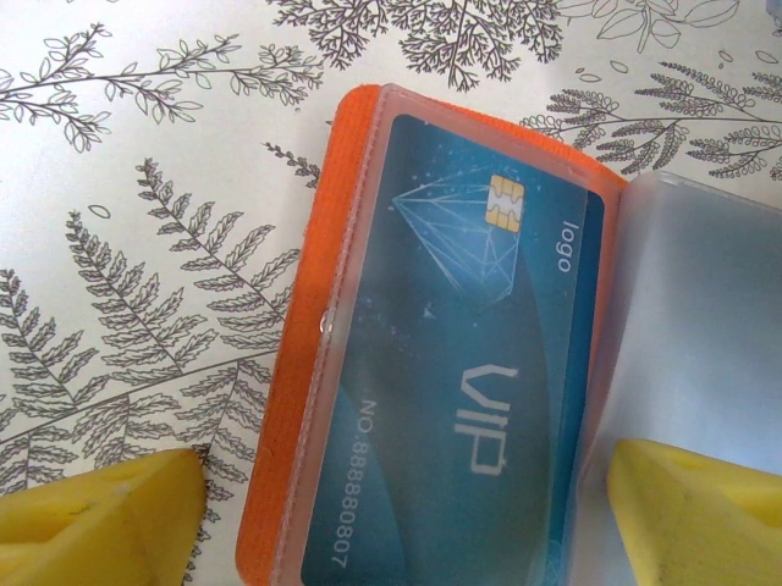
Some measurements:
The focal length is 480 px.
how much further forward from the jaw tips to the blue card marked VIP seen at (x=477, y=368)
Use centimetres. about 0.5 cm
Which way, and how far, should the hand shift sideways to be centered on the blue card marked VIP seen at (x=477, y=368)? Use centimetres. right 1.4 cm
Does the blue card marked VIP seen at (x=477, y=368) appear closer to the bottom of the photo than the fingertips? no
